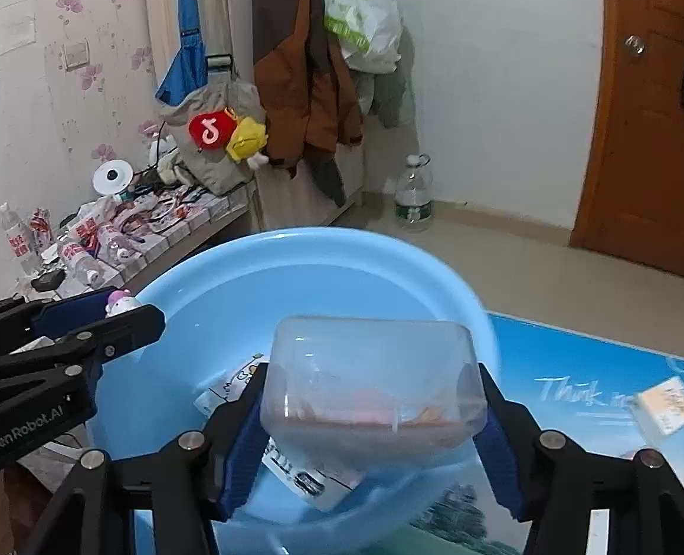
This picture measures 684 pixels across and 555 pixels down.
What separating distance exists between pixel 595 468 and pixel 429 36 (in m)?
1.487

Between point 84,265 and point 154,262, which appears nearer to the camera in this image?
point 84,265

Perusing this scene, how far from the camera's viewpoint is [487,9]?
966 millimetres

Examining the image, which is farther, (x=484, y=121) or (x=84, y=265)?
(x=484, y=121)

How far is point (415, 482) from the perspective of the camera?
12.8 centimetres

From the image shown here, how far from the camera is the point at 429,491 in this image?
0.123 m

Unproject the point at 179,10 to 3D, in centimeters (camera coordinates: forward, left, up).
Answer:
(70.5, 45.9, 71.3)

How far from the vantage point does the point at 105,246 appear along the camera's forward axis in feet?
2.420

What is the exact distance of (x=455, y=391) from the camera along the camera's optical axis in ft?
0.331

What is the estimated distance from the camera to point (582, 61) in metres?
0.905

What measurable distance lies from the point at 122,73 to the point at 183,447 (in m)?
1.289

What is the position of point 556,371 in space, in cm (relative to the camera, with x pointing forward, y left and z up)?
(26.9, -18.6, -8.3)

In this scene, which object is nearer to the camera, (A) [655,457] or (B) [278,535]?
(A) [655,457]

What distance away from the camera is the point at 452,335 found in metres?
0.115

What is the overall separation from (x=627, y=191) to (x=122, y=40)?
191.9 cm

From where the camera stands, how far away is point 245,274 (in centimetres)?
30.4

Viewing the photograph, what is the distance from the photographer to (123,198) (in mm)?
889

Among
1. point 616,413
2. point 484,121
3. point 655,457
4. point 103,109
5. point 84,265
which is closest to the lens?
point 655,457

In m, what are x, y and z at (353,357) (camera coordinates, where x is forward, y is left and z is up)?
(0.114, -0.004, -0.026)

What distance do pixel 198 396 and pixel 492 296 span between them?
43.31 inches

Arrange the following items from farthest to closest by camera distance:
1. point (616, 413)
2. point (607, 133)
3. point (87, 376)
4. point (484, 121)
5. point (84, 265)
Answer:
point (484, 121) > point (607, 133) > point (84, 265) > point (616, 413) > point (87, 376)

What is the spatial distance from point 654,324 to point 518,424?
4.467 feet

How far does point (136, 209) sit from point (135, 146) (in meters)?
0.353
